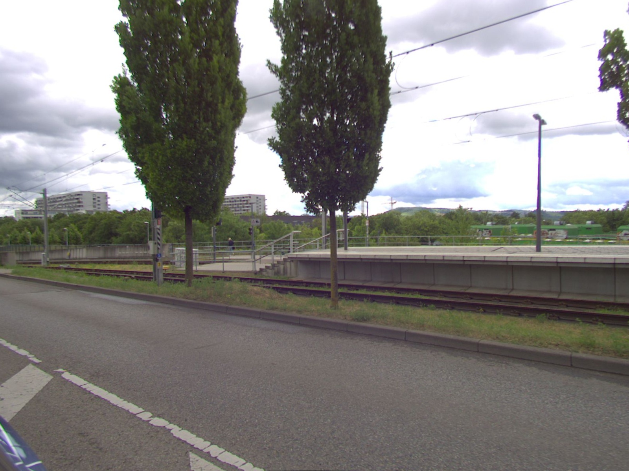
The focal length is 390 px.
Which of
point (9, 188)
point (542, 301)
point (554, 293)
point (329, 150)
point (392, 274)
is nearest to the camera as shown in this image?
point (329, 150)

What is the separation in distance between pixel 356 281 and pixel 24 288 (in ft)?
39.0

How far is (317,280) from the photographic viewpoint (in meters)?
15.5

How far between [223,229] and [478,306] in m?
37.9

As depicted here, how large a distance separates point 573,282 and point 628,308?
6.45ft

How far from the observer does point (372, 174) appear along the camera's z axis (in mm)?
8121

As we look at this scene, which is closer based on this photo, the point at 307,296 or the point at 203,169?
the point at 203,169

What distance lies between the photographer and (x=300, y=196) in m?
8.93

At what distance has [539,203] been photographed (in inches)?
488

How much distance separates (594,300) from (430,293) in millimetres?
3987

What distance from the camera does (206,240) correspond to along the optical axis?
1804 inches

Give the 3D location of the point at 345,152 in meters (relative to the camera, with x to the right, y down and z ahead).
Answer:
(0.60, -1.56, 7.57)

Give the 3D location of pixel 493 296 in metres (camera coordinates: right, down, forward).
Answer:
(4.81, 1.59, 10.56)

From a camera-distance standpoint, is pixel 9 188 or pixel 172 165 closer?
pixel 172 165

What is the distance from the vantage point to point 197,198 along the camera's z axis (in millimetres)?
11318

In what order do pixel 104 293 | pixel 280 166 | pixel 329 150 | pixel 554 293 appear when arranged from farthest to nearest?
pixel 104 293
pixel 554 293
pixel 280 166
pixel 329 150

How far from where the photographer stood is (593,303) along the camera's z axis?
920cm

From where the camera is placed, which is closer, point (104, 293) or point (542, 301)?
point (542, 301)

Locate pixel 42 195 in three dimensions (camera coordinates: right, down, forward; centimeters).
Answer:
(-2768, -395, 3982)

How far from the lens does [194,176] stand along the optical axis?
1102 centimetres

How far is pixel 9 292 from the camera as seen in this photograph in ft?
41.8

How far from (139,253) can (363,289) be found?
107 ft

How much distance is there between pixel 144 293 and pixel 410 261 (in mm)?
8362
